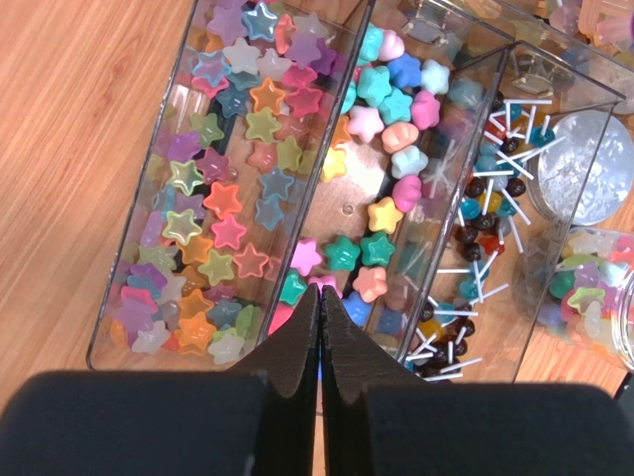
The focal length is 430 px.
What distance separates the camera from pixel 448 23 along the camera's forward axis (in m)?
0.243

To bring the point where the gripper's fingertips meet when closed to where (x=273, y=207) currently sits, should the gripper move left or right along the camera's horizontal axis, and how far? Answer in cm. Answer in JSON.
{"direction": "left", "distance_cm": 2.8}

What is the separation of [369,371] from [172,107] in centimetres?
22.1

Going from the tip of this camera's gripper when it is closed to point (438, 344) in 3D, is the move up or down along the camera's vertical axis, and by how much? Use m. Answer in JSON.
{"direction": "down", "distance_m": 0.054}

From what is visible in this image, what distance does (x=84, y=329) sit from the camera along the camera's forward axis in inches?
10.20

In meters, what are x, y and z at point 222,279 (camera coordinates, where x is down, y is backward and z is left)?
(0.026, -0.265, 0.058)

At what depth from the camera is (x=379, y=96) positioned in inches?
10.23

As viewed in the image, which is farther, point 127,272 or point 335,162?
point 335,162

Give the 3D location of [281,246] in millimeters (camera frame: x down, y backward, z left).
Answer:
(5, -247, 21)

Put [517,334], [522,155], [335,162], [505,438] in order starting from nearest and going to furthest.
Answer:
[505,438] < [335,162] < [522,155] < [517,334]

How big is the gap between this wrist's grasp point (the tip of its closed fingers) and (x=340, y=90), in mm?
127

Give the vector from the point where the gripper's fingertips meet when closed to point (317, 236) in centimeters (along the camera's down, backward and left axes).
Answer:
(-2.1, -13.2, 0.1)

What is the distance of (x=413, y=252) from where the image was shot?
0.266m

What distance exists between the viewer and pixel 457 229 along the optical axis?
11.62 inches

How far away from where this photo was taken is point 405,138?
0.882 ft

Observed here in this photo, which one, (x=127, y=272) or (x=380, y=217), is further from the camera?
(x=380, y=217)

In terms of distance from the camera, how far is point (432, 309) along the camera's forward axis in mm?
293

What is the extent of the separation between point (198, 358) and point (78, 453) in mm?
259

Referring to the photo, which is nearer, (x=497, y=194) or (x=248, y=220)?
(x=248, y=220)

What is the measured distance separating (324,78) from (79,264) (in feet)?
0.603

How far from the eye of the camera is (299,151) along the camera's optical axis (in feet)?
0.871

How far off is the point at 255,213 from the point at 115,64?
117mm

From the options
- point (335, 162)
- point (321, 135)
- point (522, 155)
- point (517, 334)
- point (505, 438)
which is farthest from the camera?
point (517, 334)

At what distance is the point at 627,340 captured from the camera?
0.237 meters

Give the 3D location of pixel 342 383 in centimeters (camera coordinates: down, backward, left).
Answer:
(2.4, -7.1, -0.4)

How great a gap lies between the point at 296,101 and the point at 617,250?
0.217 metres

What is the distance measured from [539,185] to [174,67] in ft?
0.843
